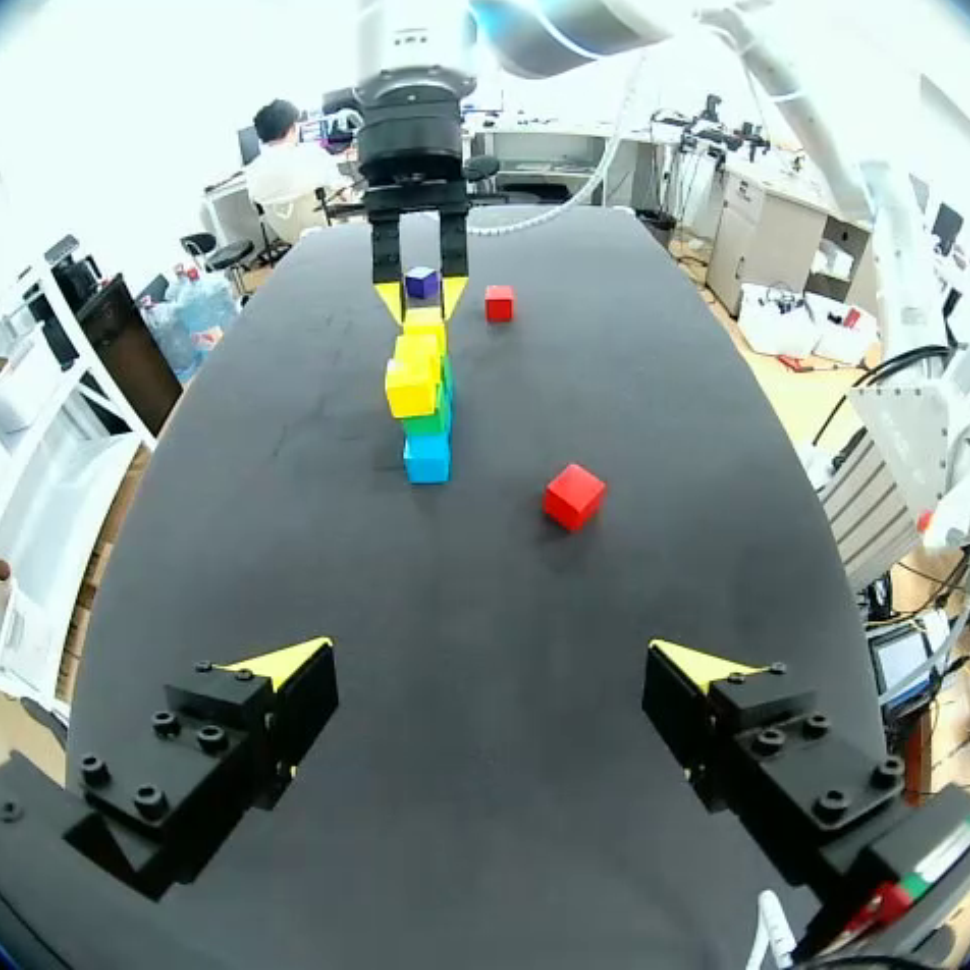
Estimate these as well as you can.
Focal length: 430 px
Cutting a strip off one side of this photo to lose the red cube @ column 575, row 492 but keep the blue cube @ column 424, row 451, which side should I cut, right or left? Return JSON. Answer: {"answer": "right"}
If the arm slides the blue cube @ column 424, row 451 to the left in the image, does that move it toward or away from the red cube @ column 575, row 492? Return JSON. Answer: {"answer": "away from"}
